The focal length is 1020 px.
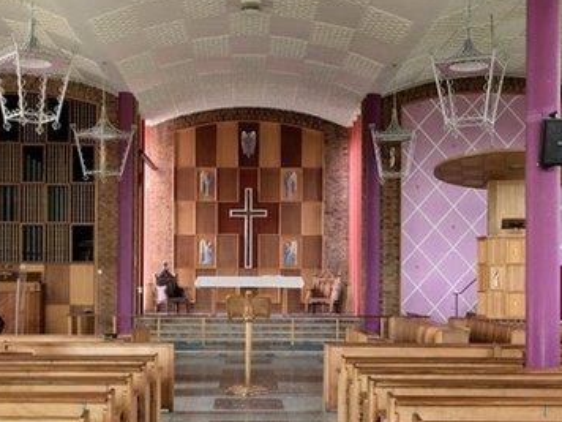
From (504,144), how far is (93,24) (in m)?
8.97

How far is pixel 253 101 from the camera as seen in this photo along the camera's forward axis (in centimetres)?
2050

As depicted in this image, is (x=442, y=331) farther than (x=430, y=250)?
No

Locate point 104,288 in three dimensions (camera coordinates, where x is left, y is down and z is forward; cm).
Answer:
(318, 139, 1843)

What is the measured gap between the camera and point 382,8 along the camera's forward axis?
12.0m

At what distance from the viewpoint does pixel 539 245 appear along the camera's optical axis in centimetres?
676

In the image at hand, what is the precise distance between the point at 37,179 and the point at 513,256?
10866mm

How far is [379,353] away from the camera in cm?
807

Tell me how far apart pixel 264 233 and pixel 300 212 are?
0.88 m

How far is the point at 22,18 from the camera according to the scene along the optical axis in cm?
1354

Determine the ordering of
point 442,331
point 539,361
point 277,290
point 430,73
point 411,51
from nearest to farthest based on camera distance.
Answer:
point 539,361
point 442,331
point 411,51
point 430,73
point 277,290

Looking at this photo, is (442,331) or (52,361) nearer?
(52,361)

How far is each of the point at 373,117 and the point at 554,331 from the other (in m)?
11.2

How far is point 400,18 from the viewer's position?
483 inches

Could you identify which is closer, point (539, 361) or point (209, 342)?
point (539, 361)

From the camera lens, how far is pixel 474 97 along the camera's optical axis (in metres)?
18.5

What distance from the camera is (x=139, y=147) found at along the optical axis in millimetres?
18881

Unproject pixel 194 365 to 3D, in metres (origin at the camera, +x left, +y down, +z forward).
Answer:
(1.14, 2.03, 13.54)

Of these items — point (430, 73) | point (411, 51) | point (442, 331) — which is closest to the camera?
point (442, 331)

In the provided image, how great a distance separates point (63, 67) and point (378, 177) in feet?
18.9

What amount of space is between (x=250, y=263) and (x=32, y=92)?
590 cm

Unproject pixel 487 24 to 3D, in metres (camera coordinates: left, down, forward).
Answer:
(-2.73, -2.48, 13.51)

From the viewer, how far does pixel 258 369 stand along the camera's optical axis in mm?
12991
